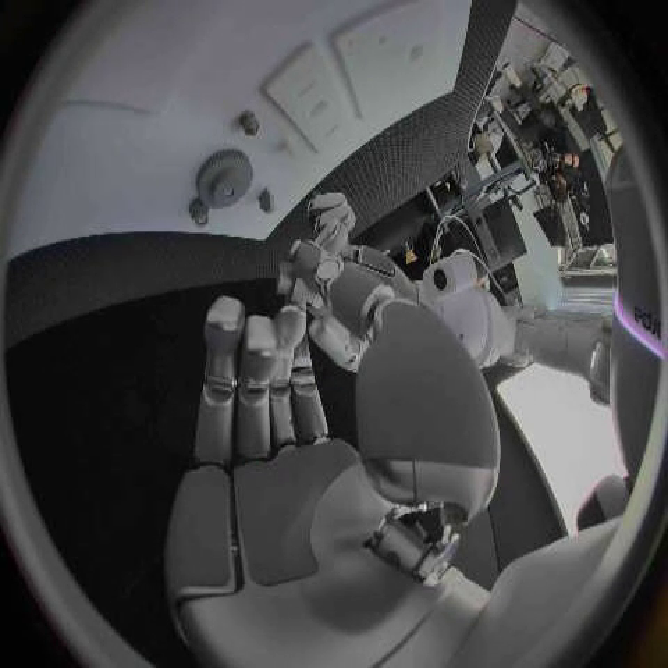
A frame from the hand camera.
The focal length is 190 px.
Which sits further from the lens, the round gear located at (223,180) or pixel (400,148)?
pixel (400,148)
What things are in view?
Robot hands, a gear, small dark parts, a white work surface, background clutter.
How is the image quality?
Dim, muted colours, fisheye distortion, slightly soft.
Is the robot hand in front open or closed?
The hand is open, with its fingers mostly extended.
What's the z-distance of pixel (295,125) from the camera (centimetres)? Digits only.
14.3
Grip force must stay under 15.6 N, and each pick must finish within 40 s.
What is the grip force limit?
The grip force must stay under 15.6 N.
